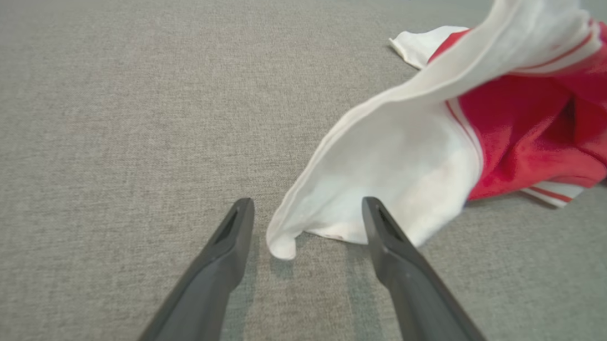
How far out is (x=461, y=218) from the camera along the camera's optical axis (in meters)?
0.144

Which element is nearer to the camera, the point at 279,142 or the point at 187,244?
the point at 187,244

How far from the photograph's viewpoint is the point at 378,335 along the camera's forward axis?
0.110m

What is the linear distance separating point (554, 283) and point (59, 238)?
0.797 ft

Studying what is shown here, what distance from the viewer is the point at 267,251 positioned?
0.403 ft

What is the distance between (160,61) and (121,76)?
0.027 m

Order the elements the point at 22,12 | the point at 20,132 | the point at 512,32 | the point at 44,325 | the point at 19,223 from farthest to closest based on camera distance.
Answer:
the point at 22,12, the point at 20,132, the point at 19,223, the point at 44,325, the point at 512,32

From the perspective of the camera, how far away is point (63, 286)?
0.351ft

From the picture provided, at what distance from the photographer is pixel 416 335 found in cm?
5.9

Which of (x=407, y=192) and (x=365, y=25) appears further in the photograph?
(x=365, y=25)

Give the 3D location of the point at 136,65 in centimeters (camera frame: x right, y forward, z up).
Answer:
(-11.3, 19.0, 7.1)

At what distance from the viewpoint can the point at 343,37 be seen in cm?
24.4

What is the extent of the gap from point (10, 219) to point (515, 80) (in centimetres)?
24.3

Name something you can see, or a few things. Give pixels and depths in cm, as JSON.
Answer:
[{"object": "white sleeve", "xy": [392, 162], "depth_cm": 11.3}]

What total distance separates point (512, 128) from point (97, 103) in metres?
0.235

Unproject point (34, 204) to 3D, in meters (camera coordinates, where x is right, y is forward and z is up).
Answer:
(-0.125, 0.125, -0.016)

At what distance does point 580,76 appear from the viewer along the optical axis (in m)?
0.112

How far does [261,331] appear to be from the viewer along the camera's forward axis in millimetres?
106
